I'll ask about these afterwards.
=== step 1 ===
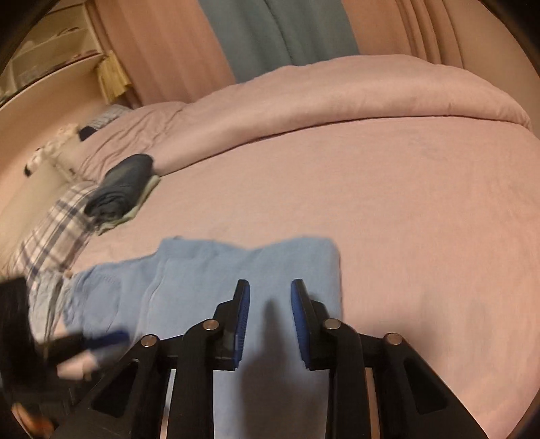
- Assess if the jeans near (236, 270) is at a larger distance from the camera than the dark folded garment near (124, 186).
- no
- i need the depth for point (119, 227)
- 46.7cm
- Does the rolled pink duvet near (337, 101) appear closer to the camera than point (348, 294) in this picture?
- no
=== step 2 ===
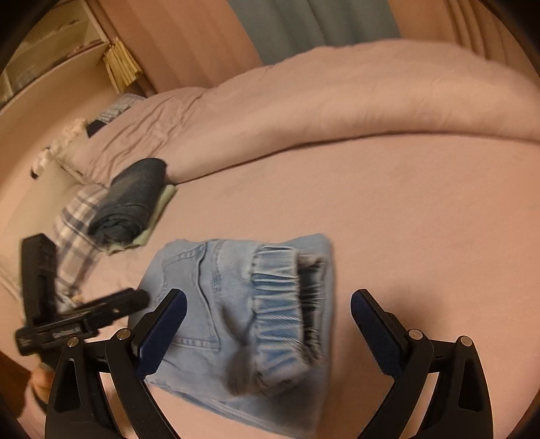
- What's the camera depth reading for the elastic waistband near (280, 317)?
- 13.2cm
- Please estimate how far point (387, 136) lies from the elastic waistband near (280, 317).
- 32.4cm
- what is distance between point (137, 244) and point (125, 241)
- 2.9cm
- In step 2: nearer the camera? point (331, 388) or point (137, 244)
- point (331, 388)
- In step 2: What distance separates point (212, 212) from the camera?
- 34.6cm
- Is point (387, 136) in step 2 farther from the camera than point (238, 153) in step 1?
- no
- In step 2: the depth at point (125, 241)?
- 37.5cm
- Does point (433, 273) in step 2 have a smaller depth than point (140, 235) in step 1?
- yes
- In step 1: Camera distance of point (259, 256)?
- 21.6cm
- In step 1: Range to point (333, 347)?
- 6.6cm
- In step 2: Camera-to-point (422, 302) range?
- 13.1cm
